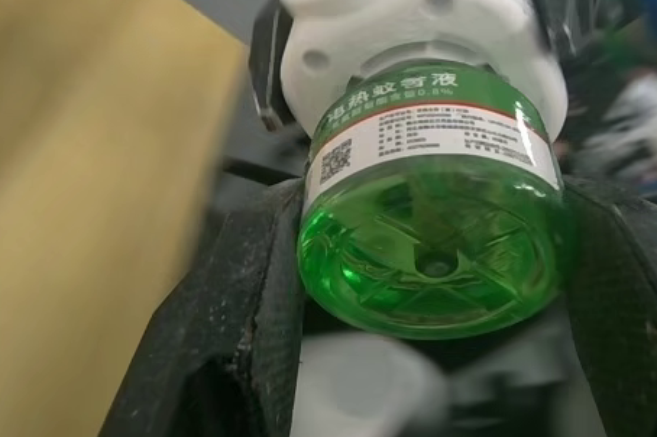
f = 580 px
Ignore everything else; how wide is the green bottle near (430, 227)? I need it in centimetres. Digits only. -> 3.6
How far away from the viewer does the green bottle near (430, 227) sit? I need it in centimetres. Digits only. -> 8.3
